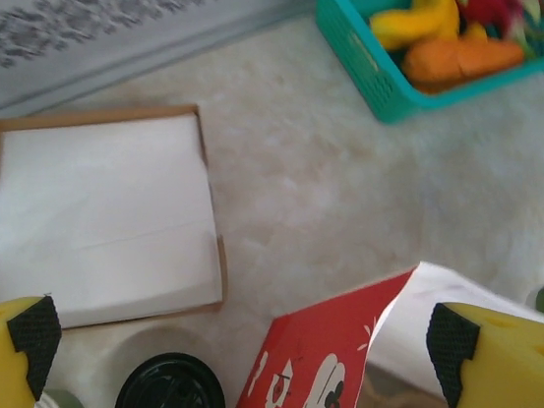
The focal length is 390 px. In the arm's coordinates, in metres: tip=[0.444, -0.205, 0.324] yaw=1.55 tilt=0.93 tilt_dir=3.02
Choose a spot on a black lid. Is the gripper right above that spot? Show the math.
Black lid: pixel (171, 381)
Going straight down, the gripper lands at: (200, 357)
Error right in the picture ≈ -0.024 m
Error up in the picture ≈ -0.018 m
Picture right, in the arm's axes = (cos(yaw), sin(yaw)) = (cos(1.55), sin(1.55)) = (0.021, 1.000)
Picture up, in the arm's axes = (-sin(yaw), cos(yaw)) = (-1.000, 0.021)
Move = error right · picture right + error up · picture up = -0.024 · (0.021, 1.000) + (-0.018) · (-1.000, 0.021) = (0.017, -0.024) m
New position = tip + move = (0.444, -0.205) + (0.017, -0.024) = (0.461, -0.229) m
Distance to move = √(0.017² + (-0.024)²) = 0.029 m
Lined up (within 0.02 m)? 0.029 ≥ 0.02, so no
